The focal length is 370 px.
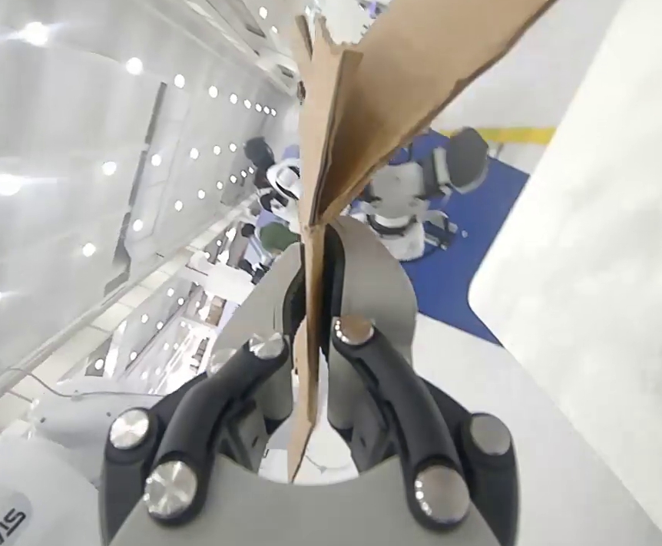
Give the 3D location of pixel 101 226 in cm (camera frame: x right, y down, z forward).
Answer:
(-292.0, -59.5, 445.1)

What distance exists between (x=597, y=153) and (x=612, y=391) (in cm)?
33.2

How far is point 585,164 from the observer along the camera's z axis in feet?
1.774

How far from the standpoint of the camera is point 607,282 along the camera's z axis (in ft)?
1.448

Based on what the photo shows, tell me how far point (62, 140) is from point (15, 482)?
14.706ft

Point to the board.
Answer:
(320, 236)

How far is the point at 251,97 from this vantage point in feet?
23.151

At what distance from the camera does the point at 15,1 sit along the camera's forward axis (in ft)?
8.555

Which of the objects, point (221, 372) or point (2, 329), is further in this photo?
point (2, 329)

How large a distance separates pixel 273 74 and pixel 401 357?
7.961m

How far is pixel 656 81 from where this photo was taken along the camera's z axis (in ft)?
1.529

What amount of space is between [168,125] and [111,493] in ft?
20.429

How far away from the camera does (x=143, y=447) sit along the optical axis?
0.068 metres

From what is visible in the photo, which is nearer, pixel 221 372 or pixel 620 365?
pixel 221 372

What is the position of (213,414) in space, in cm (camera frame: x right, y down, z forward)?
(-2.2, 2.8, 7.2)

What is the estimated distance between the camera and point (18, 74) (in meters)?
2.863

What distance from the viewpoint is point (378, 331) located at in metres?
0.089

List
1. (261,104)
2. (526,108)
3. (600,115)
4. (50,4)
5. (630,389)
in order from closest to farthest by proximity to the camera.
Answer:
(630,389), (600,115), (526,108), (50,4), (261,104)
